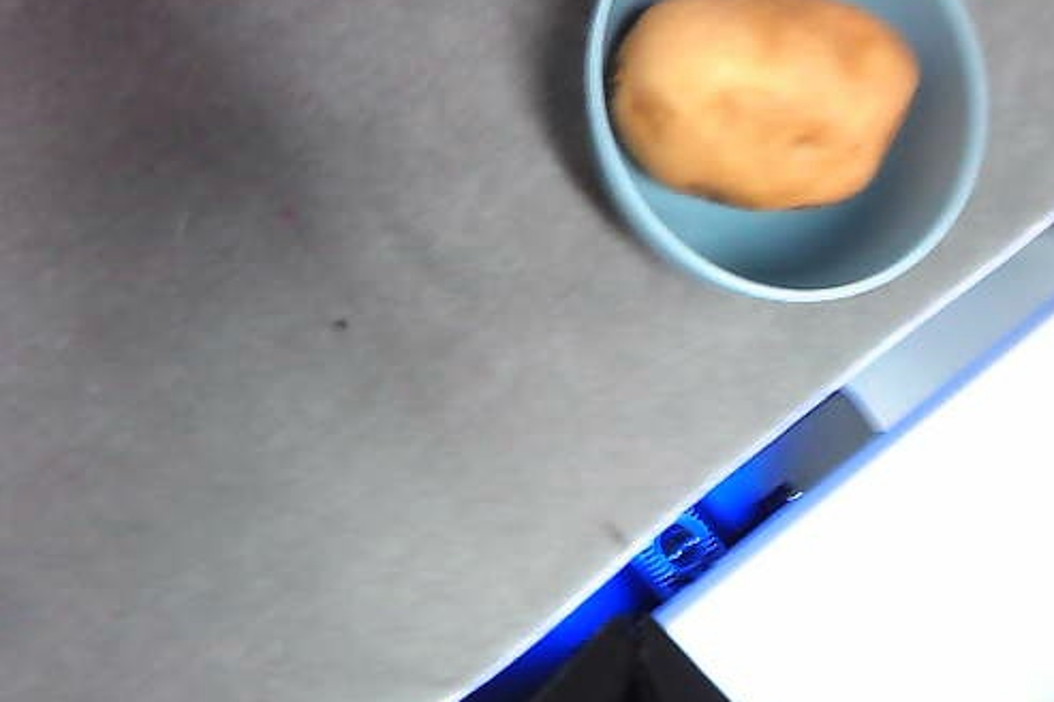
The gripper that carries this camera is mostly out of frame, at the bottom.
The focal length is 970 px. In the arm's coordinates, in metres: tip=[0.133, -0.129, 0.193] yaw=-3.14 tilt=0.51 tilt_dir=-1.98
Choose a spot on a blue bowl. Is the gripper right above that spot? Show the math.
Blue bowl: pixel (841, 249)
Where the gripper would land: (509, 610)
Gap right in the image ≈ 0.102 m
Gap up in the image ≈ 0.114 m
Image right, in the arm's axes = (cos(yaw), sin(yaw)) = (cos(-3.14), sin(-3.14)) = (-1.000, -0.002)
Image up, in the arm's axes = (-sin(yaw), cos(yaw)) = (0.002, -1.000)
Move = gap right · image right + gap up · image up = 0.102 · (-1.000, -0.002) + 0.114 · (0.002, -1.000) = (-0.102, -0.114) m
New position = tip + move = (0.133, -0.129) + (-0.102, -0.114) = (0.031, -0.243) m
Length of the move = √((-0.102)² + (-0.114)²) = 0.153 m
Lined up (within 0.02 m)? 0.153 ≥ 0.02, so no
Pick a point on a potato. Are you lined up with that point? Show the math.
Potato: pixel (755, 99)
Where the gripper would land: (509, 610)
Gap right in the image ≈ 0.064 m
Gap up in the image ≈ 0.147 m
Image right, in the arm's axes = (cos(yaw), sin(yaw)) = (cos(-3.14), sin(-3.14)) = (-1.000, -0.002)
Image up, in the arm's axes = (-sin(yaw), cos(yaw)) = (0.002, -1.000)
Move = gap right · image right + gap up · image up = 0.064 · (-1.000, -0.002) + 0.147 · (0.002, -1.000) = (-0.064, -0.147) m
New position = tip + move = (0.133, -0.129) + (-0.064, -0.147) = (0.069, -0.276) m
Length of the move = √((-0.064)² + (-0.147)²) = 0.160 m
Lined up (within 0.02 m)? 0.160 ≥ 0.02, so no
